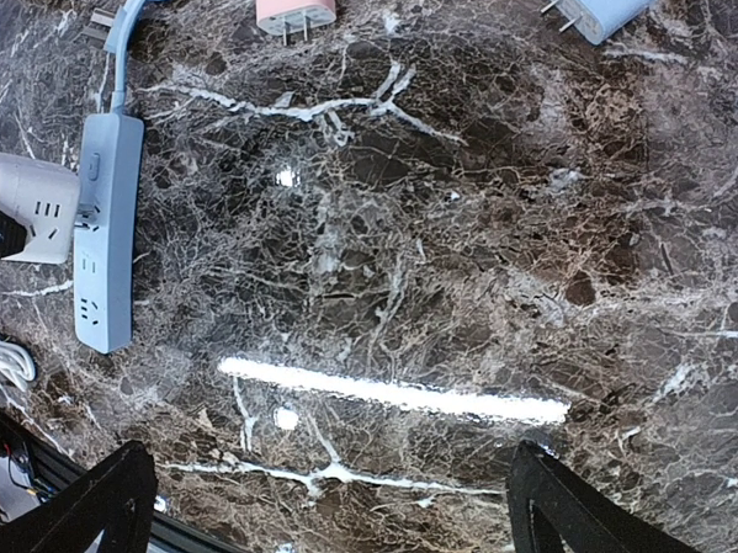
Right or left — which way should the gripper go to line up with the strip at pixel (x=106, y=232)?
A. left B. right
A.
Seen in this image, does the cube at pixel (x=35, y=208) lie right or left of the gripper?
A. left B. right
A.
Looking at this image, if the gripper moves 30 centimetres forward, will the fingertips stop short of the cube at pixel (x=35, y=208)?
A. No B. Yes
A.
